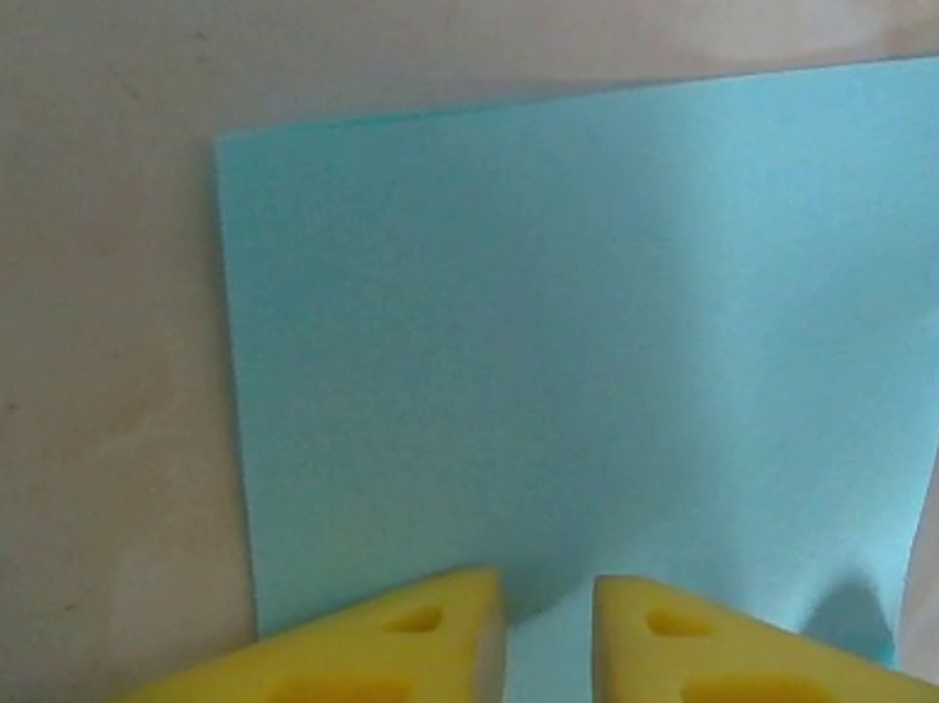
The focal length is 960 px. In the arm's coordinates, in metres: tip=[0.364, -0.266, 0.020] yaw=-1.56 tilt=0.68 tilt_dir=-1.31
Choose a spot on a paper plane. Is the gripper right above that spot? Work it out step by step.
Paper plane: at (605, 338)
Where the gripper would land: (523, 602)
Offset right in the image ≈ 0.009 m
Offset up in the image ≈ 0.026 m
Image right, in the arm's axes = (cos(yaw), sin(yaw)) = (cos(-1.56), sin(-1.56)) = (0.011, -1.000)
Image up, in the arm's axes = (-sin(yaw), cos(yaw)) = (1.000, 0.011)
Move = offset right × image right + offset up × image up = 0.009 × (0.011, -1.000) + 0.026 × (1.000, 0.011) = (0.026, -0.009) m
Target = tip + move = (0.364, -0.266) + (0.026, -0.009) = (0.390, -0.275) m
Distance to move = √(0.026² + (-0.009)²) = 0.028 m
Lined up (within 0.02 m)? 0.028 ≥ 0.02, so no
